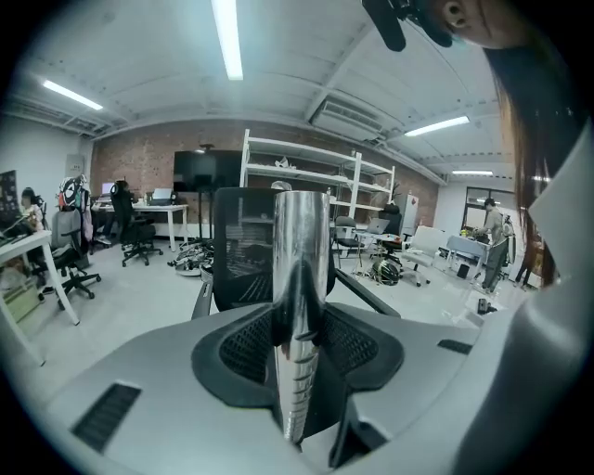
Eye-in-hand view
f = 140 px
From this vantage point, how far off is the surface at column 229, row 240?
around 48 centimetres
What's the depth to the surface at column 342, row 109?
around 209 centimetres
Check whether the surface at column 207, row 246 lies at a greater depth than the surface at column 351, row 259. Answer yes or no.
no
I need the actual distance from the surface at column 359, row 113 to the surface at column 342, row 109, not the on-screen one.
around 36 centimetres
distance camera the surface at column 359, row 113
around 209 centimetres
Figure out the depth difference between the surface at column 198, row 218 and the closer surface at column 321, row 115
around 38 centimetres
